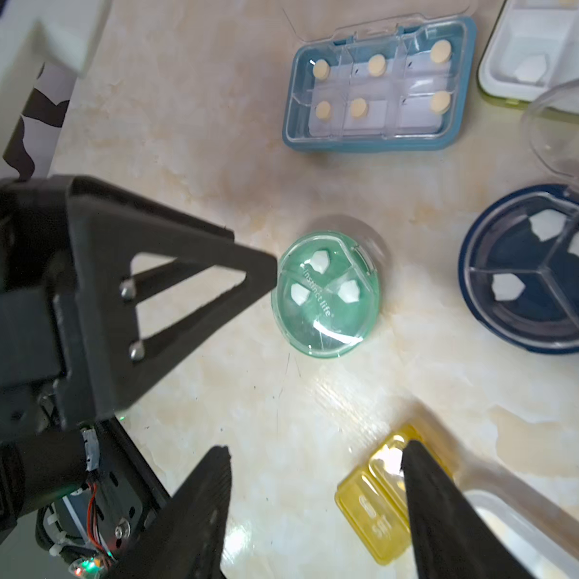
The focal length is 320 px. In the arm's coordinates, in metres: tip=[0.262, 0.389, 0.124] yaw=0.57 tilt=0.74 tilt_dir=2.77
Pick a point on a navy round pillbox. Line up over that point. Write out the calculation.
Navy round pillbox: pixel (555, 268)
Where the gripper would land: (409, 394)
Error right in the picture ≈ 0.073 m
Error up in the picture ≈ 0.065 m
Picture right, in the arm's axes = (cos(yaw), sin(yaw)) = (cos(0.57), sin(0.57)) = (0.842, 0.540)
Picture up, in the arm's axes = (-sin(yaw), cos(yaw)) = (-0.540, 0.842)
Move = error right × picture right + error up × picture up = 0.073 × (0.842, 0.540) + 0.065 × (-0.540, 0.842) = (0.026, 0.094) m
New position = tip + move = (0.262, 0.389) + (0.026, 0.094) = (0.288, 0.483) m
Length of the move = √(0.026² + 0.094²) = 0.098 m
Lined up before moving (within 0.02 m)? 0.098 ≥ 0.02, so no
